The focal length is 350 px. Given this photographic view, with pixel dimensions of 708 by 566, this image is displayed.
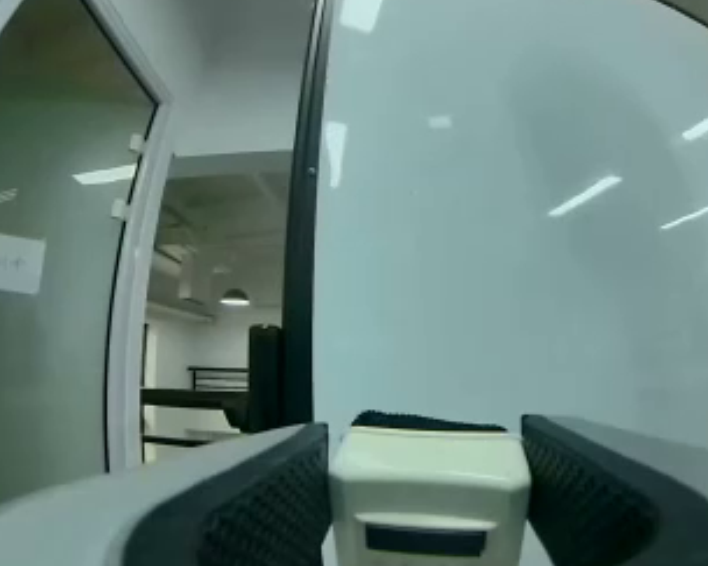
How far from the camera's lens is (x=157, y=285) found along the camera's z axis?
13.337 ft

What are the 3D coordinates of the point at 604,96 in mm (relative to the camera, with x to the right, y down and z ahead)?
(273, -208, 297)

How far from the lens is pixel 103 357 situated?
1.331 meters

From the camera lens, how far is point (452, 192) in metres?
0.261

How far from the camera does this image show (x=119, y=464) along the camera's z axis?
1267mm

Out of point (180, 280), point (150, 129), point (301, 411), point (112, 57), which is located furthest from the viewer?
point (180, 280)

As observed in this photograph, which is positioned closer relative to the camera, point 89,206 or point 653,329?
point 653,329

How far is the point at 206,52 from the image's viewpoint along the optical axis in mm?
1783

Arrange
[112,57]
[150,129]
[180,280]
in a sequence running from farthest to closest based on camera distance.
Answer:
[180,280]
[150,129]
[112,57]

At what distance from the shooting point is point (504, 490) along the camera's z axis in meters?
0.068

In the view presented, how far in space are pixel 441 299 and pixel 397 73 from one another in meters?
0.207

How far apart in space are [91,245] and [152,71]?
2.758 ft

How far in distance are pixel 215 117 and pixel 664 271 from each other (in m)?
1.965

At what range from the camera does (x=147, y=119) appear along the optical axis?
1546 millimetres

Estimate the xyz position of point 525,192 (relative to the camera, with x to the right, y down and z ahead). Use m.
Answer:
(0.142, -0.076, 0.265)

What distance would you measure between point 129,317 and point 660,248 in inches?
67.35

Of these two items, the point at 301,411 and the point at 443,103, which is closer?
the point at 301,411

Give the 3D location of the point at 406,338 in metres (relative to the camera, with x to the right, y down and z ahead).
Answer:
(0.035, 0.039, 0.237)

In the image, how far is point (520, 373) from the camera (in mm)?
234

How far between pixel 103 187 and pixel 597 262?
1.703 metres

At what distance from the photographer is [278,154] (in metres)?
1.678

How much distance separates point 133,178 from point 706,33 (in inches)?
80.24

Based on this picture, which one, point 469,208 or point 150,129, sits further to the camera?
point 150,129
